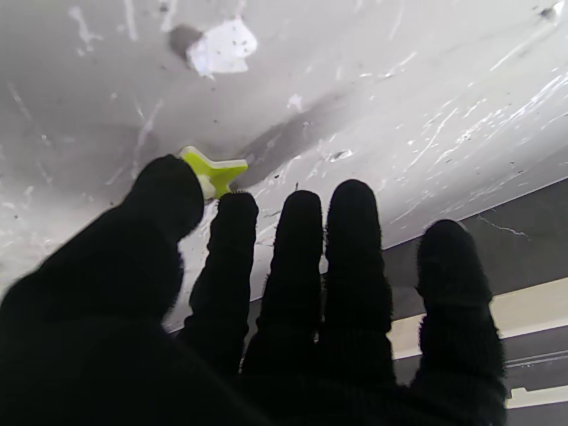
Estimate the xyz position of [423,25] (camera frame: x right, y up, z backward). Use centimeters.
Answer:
(4.2, 5.7, -10.1)

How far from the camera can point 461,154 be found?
0.207 metres

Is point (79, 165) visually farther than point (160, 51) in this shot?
Yes

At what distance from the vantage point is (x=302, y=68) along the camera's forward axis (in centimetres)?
10.1

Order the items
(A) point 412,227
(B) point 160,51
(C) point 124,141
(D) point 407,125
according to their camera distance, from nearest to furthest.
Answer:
(B) point 160,51 < (C) point 124,141 < (D) point 407,125 < (A) point 412,227

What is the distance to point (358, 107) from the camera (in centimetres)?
13.0

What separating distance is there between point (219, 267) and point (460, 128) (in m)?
0.141

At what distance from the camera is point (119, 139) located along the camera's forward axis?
0.340ft

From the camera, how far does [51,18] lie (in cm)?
6.4

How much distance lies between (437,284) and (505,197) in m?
0.284

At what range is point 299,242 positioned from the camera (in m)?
0.122

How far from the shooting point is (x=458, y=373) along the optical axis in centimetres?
10.4

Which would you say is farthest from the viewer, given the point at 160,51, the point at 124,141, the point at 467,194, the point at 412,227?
the point at 412,227

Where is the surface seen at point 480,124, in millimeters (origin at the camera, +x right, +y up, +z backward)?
(101, 46, -177)

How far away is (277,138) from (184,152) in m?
0.037

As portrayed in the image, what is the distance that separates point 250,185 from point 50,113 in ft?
0.301

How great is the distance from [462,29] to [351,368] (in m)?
0.112

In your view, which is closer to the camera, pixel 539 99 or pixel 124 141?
pixel 124 141

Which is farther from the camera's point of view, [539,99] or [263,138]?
[539,99]

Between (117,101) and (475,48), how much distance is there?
12.2 centimetres

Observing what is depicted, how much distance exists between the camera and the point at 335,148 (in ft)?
0.503

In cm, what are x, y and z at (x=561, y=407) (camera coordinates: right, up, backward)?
(24.6, -17.3, -30.9)

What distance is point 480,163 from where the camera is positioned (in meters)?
0.232
